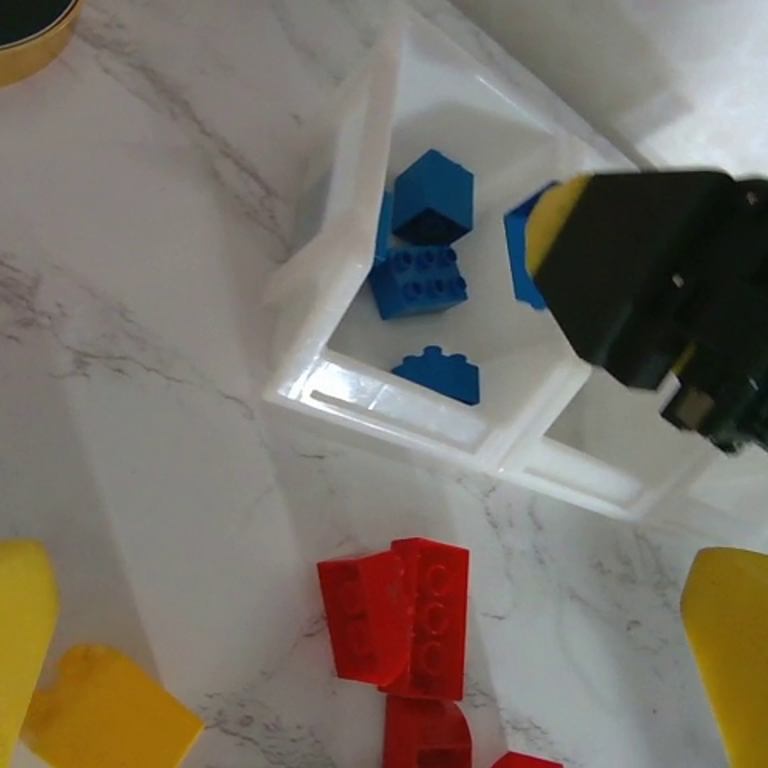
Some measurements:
<question>A curtain drawn sideways across the camera's view hides the red lego at column 426, row 732 sooner than the yellow lego at column 106, row 716. Was it drawn from the right or left?</question>
<answer>right</answer>
<question>Suppose the camera were aimed squarely at the yellow lego at column 106, row 716. Which way, left or right, should it pan to center the red lego at column 426, row 732?</question>
<answer>right</answer>
